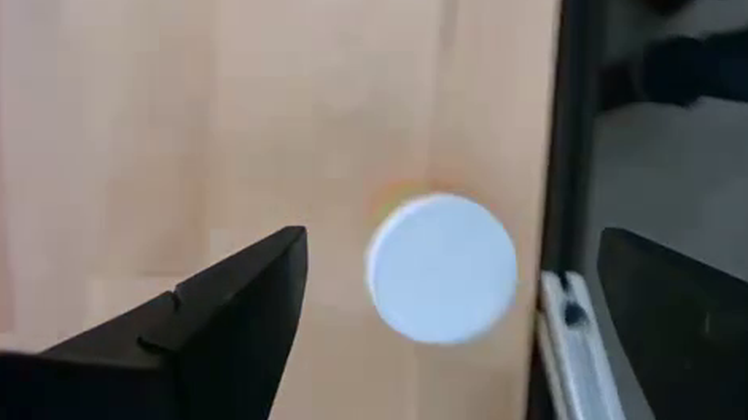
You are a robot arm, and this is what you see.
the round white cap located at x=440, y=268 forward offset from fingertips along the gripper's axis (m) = 0.048
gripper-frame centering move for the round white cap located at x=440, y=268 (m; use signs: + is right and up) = -0.003, -0.033
